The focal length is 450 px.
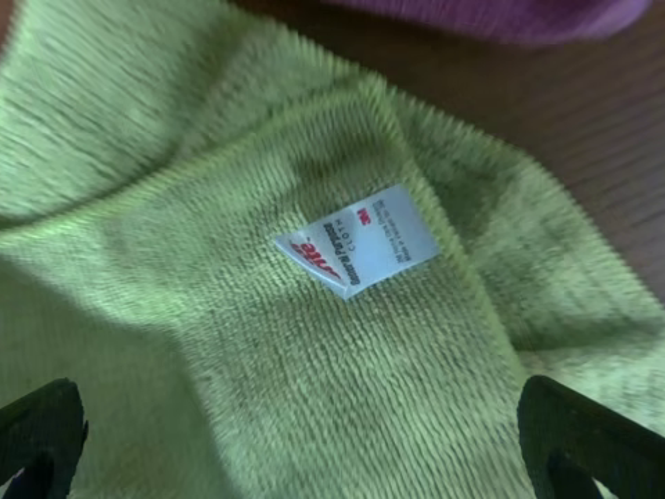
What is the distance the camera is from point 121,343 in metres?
0.126

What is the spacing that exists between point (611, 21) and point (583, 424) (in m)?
0.088

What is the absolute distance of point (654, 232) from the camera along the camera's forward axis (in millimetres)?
139

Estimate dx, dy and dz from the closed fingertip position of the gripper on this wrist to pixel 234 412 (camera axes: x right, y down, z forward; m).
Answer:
(-0.018, 0.009, 0.024)

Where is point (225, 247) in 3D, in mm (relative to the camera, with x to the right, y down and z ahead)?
(-29, -1, 120)

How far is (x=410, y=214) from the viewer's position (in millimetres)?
111

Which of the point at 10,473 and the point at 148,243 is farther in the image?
the point at 148,243

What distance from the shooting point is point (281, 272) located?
116mm

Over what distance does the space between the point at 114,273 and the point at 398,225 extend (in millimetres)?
82

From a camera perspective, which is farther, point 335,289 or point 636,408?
point 636,408

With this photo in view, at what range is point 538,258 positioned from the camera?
0.433ft

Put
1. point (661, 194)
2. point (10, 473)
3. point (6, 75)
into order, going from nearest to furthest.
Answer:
point (10, 473) < point (6, 75) < point (661, 194)

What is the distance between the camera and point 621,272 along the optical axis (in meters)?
0.138

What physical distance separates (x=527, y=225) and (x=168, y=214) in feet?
0.325

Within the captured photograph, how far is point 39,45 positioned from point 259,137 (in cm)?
6.2

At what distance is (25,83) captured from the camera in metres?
0.112

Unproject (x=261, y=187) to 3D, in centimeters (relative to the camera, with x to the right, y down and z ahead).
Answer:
(-1.9, -1.6, 11.7)

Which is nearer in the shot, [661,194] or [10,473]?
[10,473]

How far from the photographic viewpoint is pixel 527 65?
0.124 meters

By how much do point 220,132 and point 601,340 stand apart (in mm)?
125

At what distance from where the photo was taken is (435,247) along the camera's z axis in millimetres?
112

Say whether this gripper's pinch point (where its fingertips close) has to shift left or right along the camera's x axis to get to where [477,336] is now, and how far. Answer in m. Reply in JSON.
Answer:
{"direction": "right", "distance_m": 0.043}

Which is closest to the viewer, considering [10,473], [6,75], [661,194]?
[10,473]

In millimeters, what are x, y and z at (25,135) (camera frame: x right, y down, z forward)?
(-85, -32, 116)

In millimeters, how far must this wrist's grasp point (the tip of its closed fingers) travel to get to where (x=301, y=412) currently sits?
19

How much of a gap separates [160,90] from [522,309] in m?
0.119

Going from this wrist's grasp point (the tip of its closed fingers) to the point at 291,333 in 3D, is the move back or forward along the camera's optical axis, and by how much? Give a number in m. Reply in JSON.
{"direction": "forward", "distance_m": 0.021}
